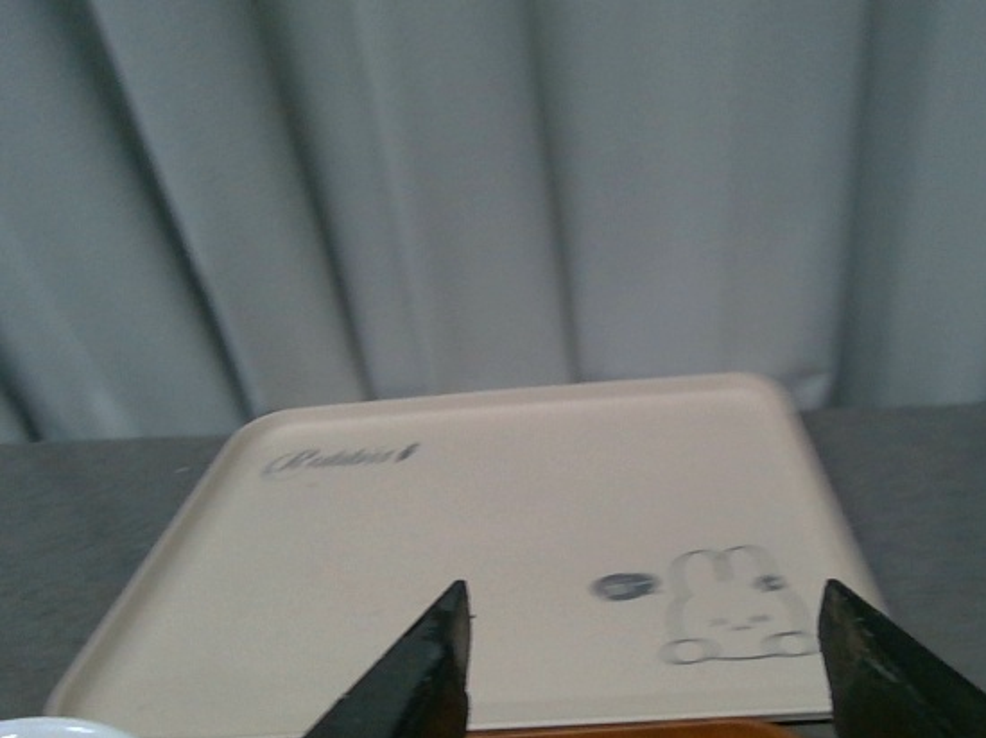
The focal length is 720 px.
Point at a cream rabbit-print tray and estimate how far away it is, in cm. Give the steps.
Location: (648, 538)
Endpoints: (133, 579), (849, 541)
Size in the image = sqrt((849 - 133)^2 + (579 - 541)^2) = 717 px
Actual size: about 39.3 cm
Distance from the camera = focal length * actual size / size in the image = 720 * 39.3 / 717 = 39.5 cm
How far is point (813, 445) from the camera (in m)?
0.459
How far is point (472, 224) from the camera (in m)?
0.425
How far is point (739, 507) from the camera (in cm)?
41.1
